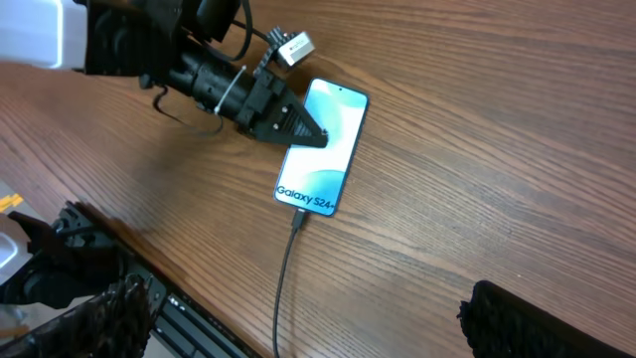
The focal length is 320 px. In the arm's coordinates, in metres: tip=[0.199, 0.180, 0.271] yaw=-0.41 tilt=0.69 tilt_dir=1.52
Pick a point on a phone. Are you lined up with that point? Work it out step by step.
Phone: at (314, 170)
Going straight down, the gripper lands at: (387, 259)
Error right in the picture ≈ -0.083 m
Error up in the picture ≈ 0.105 m
Picture right, in the arm's axes = (cos(yaw), sin(yaw)) = (cos(-0.41), sin(-0.41)) = (0.917, -0.399)
Picture up, in the arm's axes = (-sin(yaw), cos(yaw)) = (0.399, 0.917)
Move = error right * picture right + error up * picture up = -0.083 * (0.917, -0.399) + 0.105 * (0.399, 0.917) = (-0.034, 0.129) m
Target = tip + move = (0.199, 0.180) + (-0.034, 0.129) = (0.165, 0.309) m
Length of the move = sqrt((-0.034)^2 + 0.129^2) = 0.133 m
Lined up (within 0.02 m)? 0.133 >= 0.02, so no
